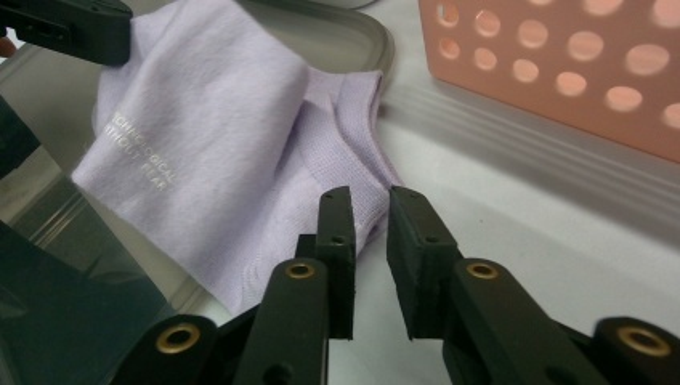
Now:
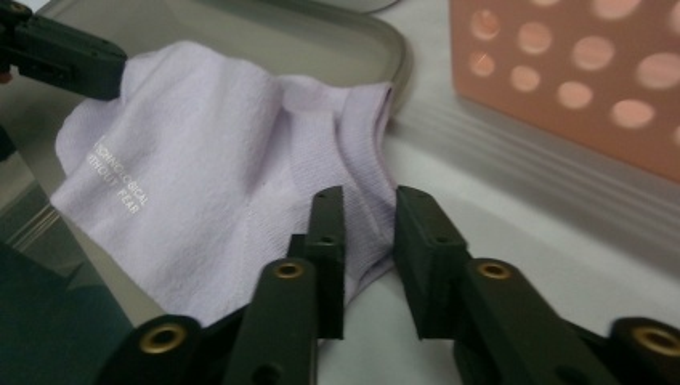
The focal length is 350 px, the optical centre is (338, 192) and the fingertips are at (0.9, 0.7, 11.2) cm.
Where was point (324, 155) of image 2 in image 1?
[326, 134]
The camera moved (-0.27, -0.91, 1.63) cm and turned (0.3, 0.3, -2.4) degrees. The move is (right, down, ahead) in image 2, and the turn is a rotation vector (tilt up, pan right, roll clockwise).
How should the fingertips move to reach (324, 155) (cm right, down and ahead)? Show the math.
Match in image 1: (326, 134)
Lens distortion: small
With the camera's turn undone = (326, 134) rotated by (-0.3, -0.3, 2.4) degrees = (327, 135)
Shift in y = 135 - 155 = -20 px
Pixels from centre = 135 - 192 = -57 px
Depth = (focal length * move down - pixels from centre * move ahead) / shift = (350 * (-0.91) - (-57) * 1.63) / (-20) = (-318.5 - (-92.91)) / (-20) = -225.59 / (-20) = 11.3 cm
Right of the camera = (x - centre x) * depth / focal length = (324 - 338) * 11.3 / 350 = -0.5 cm
Down from the camera = (y - centre y) * depth / focal length = (155 - 192) * 11.3 / 350 = -1.2 cm
Offset = (right, down, depth) - fingertips = (-0.5, -1.2, 11.3) - (0.9, 0.7, 11.2) = (-1.4, -1.9, 0.1) cm
Between the fingers? maybe
